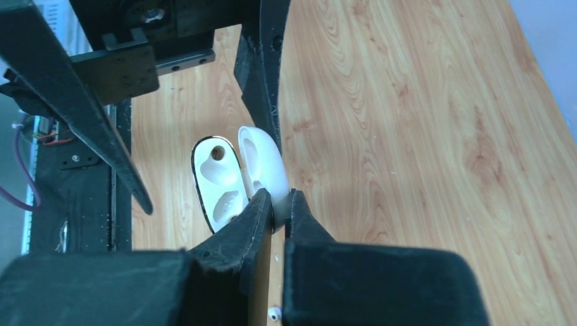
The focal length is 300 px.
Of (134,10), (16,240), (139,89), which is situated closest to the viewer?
(134,10)

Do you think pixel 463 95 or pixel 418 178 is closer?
pixel 418 178

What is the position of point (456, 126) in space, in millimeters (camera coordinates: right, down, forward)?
(273, -60, 489)

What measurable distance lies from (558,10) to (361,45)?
301mm

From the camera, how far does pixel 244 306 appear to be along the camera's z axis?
0.060 metres

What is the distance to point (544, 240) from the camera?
433 mm

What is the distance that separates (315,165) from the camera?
47.7 cm

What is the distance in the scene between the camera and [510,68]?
516 millimetres

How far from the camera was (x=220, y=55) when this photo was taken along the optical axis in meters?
0.542

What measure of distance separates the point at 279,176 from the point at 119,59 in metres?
0.111

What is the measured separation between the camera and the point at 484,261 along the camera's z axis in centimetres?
42.8

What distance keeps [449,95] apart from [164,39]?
471 millimetres

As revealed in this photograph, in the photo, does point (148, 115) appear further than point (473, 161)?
Yes

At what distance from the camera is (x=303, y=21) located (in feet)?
1.832

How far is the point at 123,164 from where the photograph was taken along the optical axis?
161 millimetres

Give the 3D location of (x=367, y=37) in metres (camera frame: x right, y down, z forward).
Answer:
(0.143, -0.227, 0.544)

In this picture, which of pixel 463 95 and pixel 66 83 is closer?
pixel 66 83

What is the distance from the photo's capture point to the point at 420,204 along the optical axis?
45.4 cm

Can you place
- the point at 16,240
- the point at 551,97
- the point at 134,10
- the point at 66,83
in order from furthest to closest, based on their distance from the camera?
the point at 551,97 → the point at 16,240 → the point at 134,10 → the point at 66,83

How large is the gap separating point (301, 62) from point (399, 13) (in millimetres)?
211

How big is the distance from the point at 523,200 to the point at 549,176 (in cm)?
6.0

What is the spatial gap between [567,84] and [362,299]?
636 mm

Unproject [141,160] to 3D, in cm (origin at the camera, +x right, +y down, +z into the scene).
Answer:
(-23.9, -0.5, 48.8)
